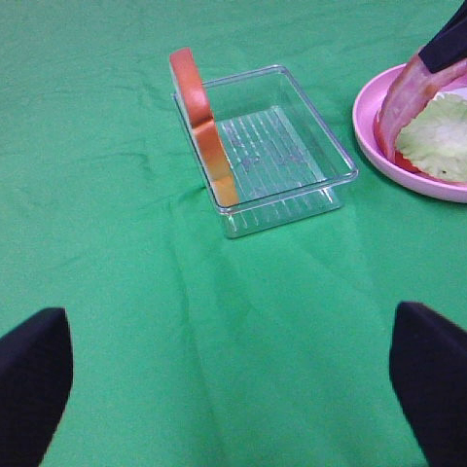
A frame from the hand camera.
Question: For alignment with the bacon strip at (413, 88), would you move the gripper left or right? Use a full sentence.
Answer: To bring the tool in line with the bacon strip at (413, 88), nudge it right.

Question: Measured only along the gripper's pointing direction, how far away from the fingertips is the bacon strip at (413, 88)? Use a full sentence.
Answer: The fingertips would draw level with the bacon strip at (413, 88) after a forward move of 337 millimeters.

